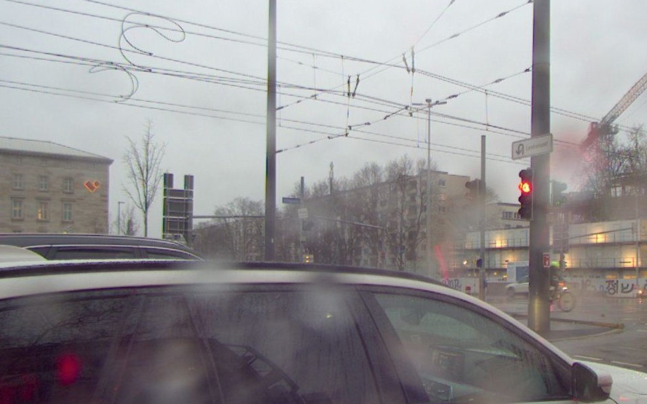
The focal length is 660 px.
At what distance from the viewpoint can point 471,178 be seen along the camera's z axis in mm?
15230

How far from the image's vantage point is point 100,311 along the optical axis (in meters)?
1.97

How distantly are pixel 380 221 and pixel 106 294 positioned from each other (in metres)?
51.8

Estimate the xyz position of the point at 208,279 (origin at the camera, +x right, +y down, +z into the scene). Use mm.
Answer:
(-372, 243, 2130)

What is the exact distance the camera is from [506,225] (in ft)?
49.6

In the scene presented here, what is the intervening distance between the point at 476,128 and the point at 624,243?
6780 cm

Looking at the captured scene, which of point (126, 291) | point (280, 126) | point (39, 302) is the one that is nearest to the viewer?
point (39, 302)

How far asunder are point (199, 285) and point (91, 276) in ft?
1.09

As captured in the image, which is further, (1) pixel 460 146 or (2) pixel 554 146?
(1) pixel 460 146

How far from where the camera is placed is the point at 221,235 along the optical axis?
88.9 inches

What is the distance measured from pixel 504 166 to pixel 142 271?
45.8ft

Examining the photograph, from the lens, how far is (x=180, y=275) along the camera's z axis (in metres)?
2.13

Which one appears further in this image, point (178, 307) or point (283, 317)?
point (283, 317)

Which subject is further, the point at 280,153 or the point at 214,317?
the point at 280,153

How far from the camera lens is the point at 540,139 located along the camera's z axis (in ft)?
47.5

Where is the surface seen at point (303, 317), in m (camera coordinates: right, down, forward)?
(-0.07, 0.39, 2.28)

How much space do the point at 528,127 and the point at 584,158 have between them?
4.57 ft

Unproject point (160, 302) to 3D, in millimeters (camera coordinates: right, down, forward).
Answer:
(-514, 305, 2057)

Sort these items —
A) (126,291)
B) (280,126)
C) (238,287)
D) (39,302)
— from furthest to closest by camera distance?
(280,126), (238,287), (126,291), (39,302)

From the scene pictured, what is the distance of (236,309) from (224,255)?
424mm

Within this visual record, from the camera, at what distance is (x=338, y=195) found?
2352cm

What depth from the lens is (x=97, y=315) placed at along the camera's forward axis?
1946 mm

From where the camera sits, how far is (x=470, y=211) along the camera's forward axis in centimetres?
1527
